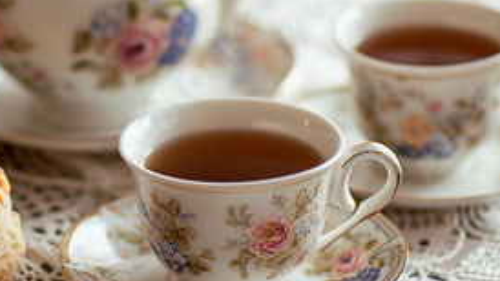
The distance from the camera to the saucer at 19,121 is 79.0cm.
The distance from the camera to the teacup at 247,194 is 59.8cm.
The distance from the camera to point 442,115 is 71.0cm.
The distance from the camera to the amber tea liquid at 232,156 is 64.1cm.
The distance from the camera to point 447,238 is 68.4cm.
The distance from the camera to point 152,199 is 61.8cm.
